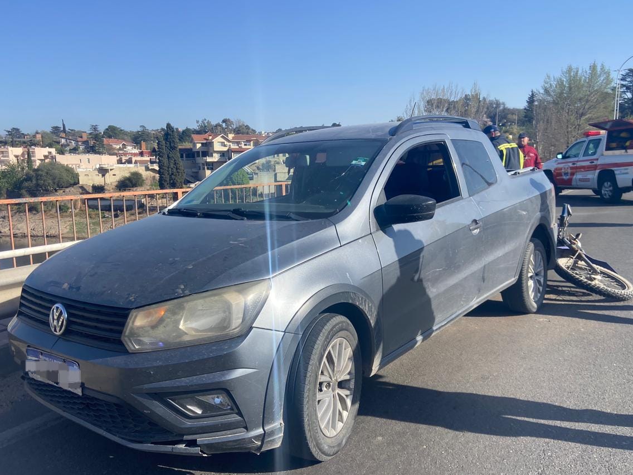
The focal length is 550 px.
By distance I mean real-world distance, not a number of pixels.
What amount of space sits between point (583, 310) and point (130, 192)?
5368mm

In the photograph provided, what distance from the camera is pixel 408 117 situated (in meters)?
4.43

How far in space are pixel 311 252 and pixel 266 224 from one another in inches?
19.5

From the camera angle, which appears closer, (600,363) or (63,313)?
(63,313)

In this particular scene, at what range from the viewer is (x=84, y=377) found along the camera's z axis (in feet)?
8.70

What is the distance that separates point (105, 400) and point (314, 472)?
3.83 feet

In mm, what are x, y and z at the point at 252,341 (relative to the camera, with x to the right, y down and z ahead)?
(-305, 492, 2589)

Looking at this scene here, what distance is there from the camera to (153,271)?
2833 millimetres

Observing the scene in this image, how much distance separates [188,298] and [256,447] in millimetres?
791

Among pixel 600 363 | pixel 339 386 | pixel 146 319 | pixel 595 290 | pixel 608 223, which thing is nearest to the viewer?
pixel 146 319

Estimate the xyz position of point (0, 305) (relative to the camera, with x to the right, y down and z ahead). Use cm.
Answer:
(-273, 59, 467)

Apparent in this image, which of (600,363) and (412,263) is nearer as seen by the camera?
(412,263)

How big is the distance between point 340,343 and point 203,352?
86cm

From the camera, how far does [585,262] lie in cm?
655

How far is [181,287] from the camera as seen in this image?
105 inches

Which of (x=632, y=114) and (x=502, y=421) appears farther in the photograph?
(x=632, y=114)

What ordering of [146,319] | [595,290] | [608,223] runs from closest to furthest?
[146,319]
[595,290]
[608,223]

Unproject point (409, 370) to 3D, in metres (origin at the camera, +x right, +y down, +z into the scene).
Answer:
(0.74, 1.05, 4.35)

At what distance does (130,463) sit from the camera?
3075 millimetres

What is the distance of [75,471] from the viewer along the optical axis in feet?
9.80

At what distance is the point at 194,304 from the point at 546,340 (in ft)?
11.8

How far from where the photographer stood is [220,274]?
8.92ft

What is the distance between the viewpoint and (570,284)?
6992mm
